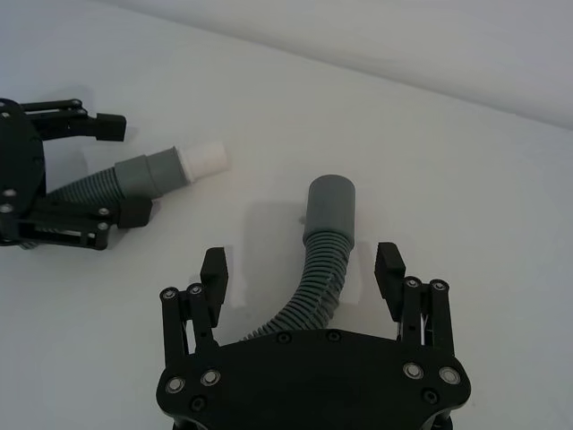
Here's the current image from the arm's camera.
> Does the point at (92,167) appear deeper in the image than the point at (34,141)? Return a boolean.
True
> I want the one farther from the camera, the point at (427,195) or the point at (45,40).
point at (45,40)
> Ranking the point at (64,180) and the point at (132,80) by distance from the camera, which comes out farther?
point at (132,80)
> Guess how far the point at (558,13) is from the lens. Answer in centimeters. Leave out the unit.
23.5
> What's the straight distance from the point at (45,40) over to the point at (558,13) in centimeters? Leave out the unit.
40.9
